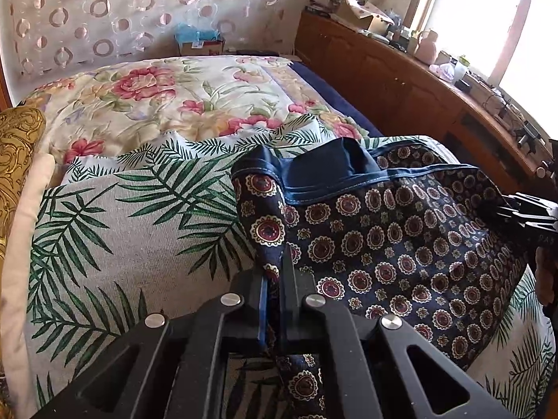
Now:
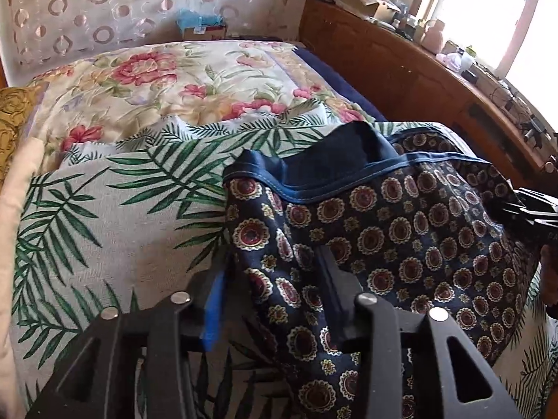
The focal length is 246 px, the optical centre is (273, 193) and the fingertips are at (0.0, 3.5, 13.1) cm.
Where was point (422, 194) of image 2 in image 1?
[399, 206]
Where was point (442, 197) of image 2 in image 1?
[418, 210]
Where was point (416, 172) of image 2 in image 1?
[395, 187]
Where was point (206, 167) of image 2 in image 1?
[204, 184]
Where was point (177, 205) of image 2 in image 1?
[179, 217]
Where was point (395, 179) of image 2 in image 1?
[377, 191]
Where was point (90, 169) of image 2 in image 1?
[100, 184]
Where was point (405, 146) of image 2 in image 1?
[390, 159]
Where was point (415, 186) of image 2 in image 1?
[393, 199]
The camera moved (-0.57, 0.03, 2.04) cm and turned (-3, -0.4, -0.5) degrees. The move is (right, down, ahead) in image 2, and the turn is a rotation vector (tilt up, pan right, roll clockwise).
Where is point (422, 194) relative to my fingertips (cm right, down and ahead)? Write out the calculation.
In image 1: (399, 206)
Lens distortion: too large to triangulate
Depth ≈ 14.1 cm
Right of the camera ≈ 9.9 cm
Down from the camera ≈ 0.0 cm
From the fingertips = (right, down, depth) - fingertips = (9.9, 0.0, 14.1) - (0.0, 3.5, 13.1) = (9.9, -3.5, 1.0) cm
Between the fingers? no
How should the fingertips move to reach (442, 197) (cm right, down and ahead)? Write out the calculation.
In image 1: (418, 210)
Lens distortion: too large to triangulate
Depth ≈ 14.0 cm
Right of the camera ≈ 11.6 cm
Down from the camera ≈ 0.2 cm
From the fingertips = (right, down, depth) - fingertips = (11.6, 0.2, 14.0) - (0.0, 3.5, 13.1) = (11.6, -3.3, 0.9) cm
Between the fingers? no
